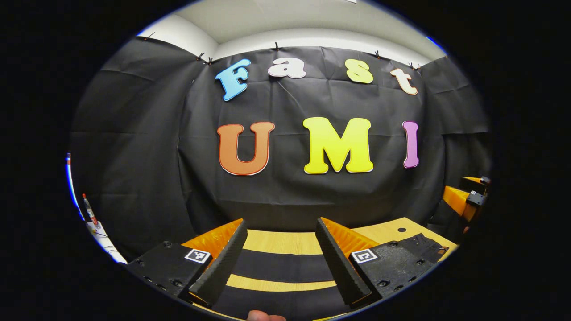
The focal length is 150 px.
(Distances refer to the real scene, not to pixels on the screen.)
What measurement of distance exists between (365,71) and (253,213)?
46.55 inches

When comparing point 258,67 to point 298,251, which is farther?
point 258,67

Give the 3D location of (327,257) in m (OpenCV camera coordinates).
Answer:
(0.035, 0.088, 0.090)

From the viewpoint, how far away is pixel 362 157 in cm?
63.1

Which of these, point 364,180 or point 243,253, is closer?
point 243,253

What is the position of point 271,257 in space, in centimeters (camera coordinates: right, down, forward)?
(-4.8, 36.9, 39.0)

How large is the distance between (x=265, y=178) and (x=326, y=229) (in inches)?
21.99

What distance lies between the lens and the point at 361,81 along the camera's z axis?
2.105 feet

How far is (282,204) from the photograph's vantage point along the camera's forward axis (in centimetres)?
63.8

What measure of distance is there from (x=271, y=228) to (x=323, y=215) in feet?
0.872

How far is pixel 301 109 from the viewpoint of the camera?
2.147ft

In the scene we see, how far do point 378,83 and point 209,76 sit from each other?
45.74 inches

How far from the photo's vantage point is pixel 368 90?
25.15 inches

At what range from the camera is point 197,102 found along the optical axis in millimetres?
703

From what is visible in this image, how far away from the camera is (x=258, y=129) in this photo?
2.216ft

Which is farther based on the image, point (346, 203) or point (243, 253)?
point (346, 203)

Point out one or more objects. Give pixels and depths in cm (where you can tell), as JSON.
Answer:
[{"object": "wooden table", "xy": [281, 243], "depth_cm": 50.8}, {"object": "black jeans", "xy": [281, 267], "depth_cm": 33.4}, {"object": "red-tipped pen", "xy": [89, 211]}]

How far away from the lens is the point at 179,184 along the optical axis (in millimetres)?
642
